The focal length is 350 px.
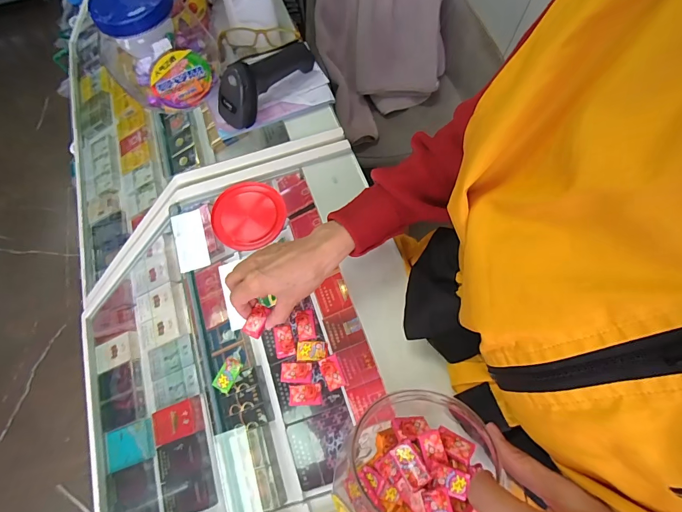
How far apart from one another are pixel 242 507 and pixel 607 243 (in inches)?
23.09

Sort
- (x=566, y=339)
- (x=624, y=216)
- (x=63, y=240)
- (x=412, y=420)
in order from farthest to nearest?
(x=63, y=240)
(x=412, y=420)
(x=566, y=339)
(x=624, y=216)

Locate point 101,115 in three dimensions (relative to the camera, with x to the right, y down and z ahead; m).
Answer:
(-0.624, -0.366, 0.883)

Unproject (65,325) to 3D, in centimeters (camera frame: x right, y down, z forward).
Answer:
(-96.4, 24.1, 120.1)

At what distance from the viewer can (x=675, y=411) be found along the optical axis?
0.161 metres

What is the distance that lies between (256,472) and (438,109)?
1031 millimetres

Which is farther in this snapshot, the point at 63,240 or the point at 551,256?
the point at 63,240

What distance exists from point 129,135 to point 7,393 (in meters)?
1.027

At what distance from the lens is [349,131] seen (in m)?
1.025

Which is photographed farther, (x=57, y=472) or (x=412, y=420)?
(x=57, y=472)

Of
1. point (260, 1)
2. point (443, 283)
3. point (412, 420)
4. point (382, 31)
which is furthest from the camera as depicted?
point (382, 31)

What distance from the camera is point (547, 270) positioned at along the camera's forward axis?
19.2 cm

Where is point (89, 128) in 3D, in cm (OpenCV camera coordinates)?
(-66.0, -33.5, 89.1)

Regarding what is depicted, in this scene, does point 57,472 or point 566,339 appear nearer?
point 566,339

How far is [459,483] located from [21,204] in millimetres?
1852

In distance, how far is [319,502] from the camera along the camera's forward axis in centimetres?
51.8

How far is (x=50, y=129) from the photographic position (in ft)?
5.170

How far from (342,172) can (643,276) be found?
397mm

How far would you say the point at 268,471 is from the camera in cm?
54.0

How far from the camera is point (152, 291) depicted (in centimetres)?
68.1

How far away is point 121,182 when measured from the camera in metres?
0.799

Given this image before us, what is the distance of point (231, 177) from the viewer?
0.504 m

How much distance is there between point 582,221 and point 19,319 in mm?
1690
